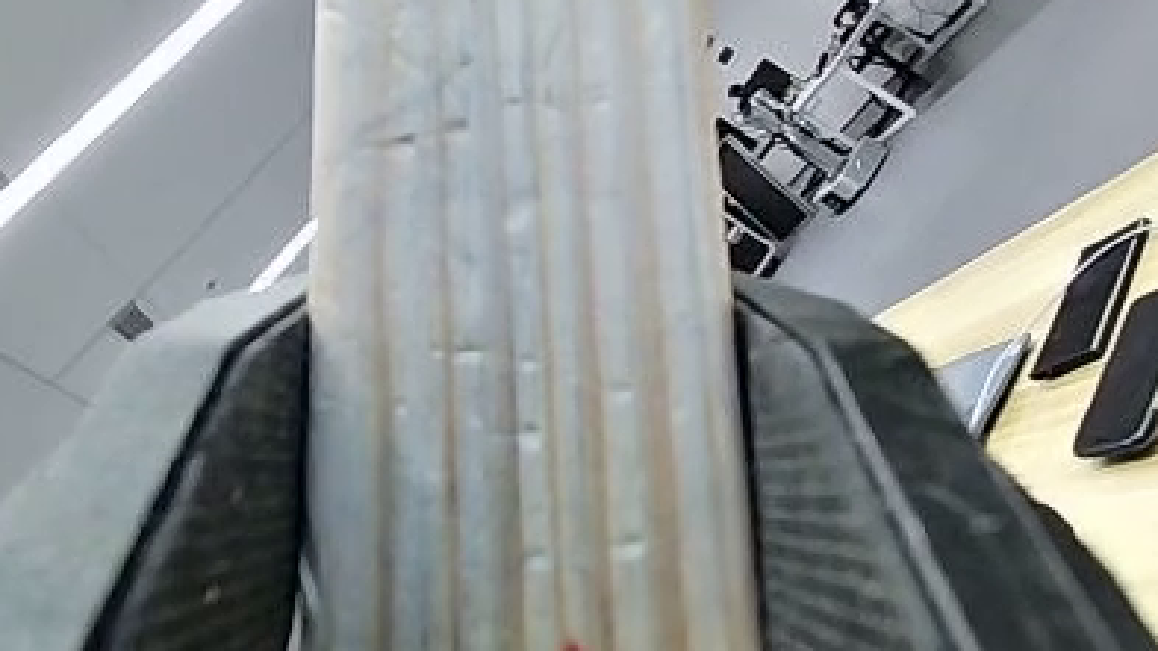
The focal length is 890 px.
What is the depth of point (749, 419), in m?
0.080
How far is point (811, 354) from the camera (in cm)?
6.9
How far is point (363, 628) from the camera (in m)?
0.075
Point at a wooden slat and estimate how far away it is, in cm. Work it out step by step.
Location: (525, 487)
Edges: (313, 250), (723, 250)
Size in pixels = 723 - 313 = 410 px
Real size ≈ 3.8 cm
Depth = focal length * real size / size in pixels = 890 * 3.8 / 410 = 8.2 cm
